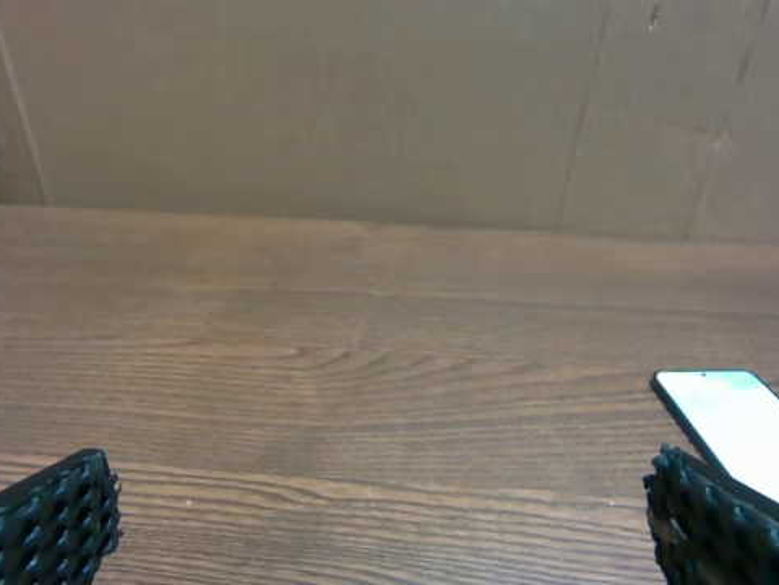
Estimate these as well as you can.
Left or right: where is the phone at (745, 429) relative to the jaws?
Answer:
Confirmed: right.
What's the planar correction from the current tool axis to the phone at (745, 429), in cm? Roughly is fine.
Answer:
You'd move 24 cm right and 15 cm down.
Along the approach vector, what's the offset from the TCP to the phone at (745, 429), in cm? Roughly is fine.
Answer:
The phone at (745, 429) is 19 cm ahead.
